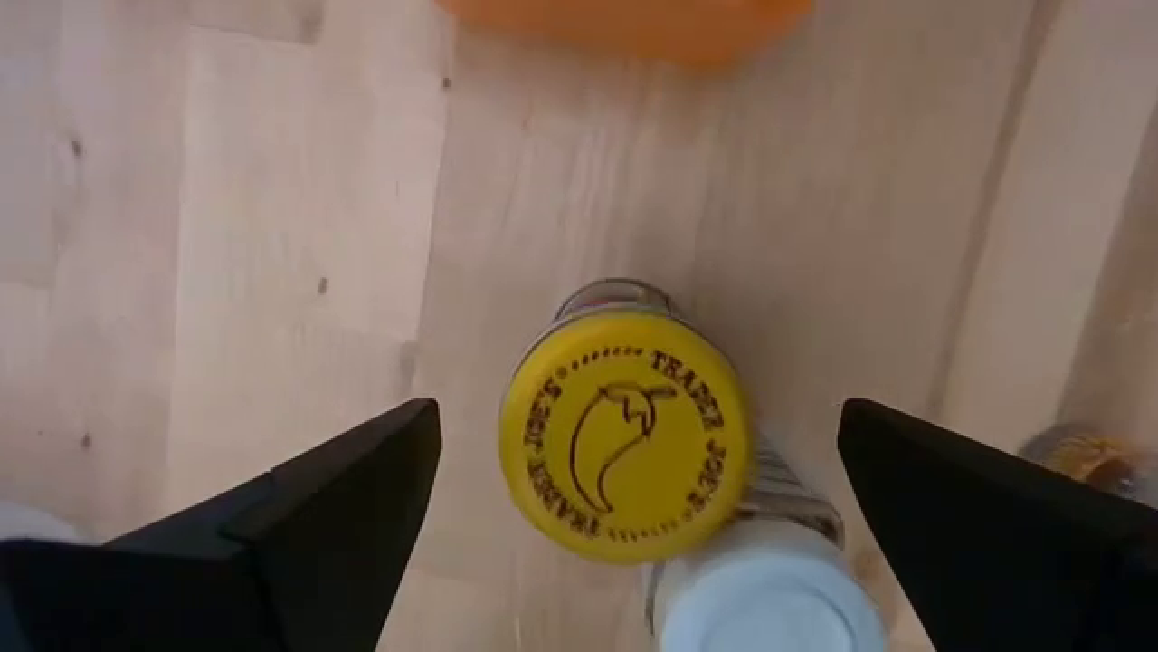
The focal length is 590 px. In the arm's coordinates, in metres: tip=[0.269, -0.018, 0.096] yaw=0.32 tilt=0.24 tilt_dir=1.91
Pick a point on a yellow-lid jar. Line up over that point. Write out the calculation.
Yellow-lid jar: at (623, 451)
Spot straight below the gripper: (637, 434)
Error right in the picture ≈ -0.003 m
Error up in the picture ≈ -0.003 m
Picture right, in the arm's axes = (cos(yaw), sin(yaw)) = (cos(0.32), sin(0.32)) = (0.949, 0.315)
Picture up, in the arm's axes = (-sin(yaw), cos(yaw)) = (-0.315, 0.949)
Move = error right × picture right + error up × picture up = -0.003 × (0.949, 0.315) + (-0.003) × (-0.315, 0.949) = (-0.002, -0.004) m
Target = tip + move = (0.269, -0.018) + (-0.002, -0.004) = (0.267, -0.022) m
Length of the move = √((-0.002)² + (-0.004)²) = 0.004 m
Lined up already (within 0.02 m)? 0.004 < 0.02, so yes
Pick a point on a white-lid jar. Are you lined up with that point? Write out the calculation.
White-lid jar: at (769, 589)
Spot straight below the gripper: (637, 434)
Error right in the picture ≈ 0.025 m
Error up in the picture ≈ -0.030 m
Picture right, in the arm's axes = (cos(yaw), sin(yaw)) = (cos(0.32), sin(0.32)) = (0.949, 0.315)
Picture up, in the arm's axes = (-sin(yaw), cos(yaw)) = (-0.315, 0.949)
Move = error right × picture right + error up × picture up = 0.025 × (0.949, 0.315) + (-0.030) × (-0.315, 0.949) = (0.033, -0.021) m
Target = tip + move = (0.269, -0.018) + (0.033, -0.021) = (0.302, -0.039) m
Length of the move = √(0.033² + (-0.021)²) = 0.039 m
Lined up (within 0.02 m)? 0.039 ≥ 0.02, so no
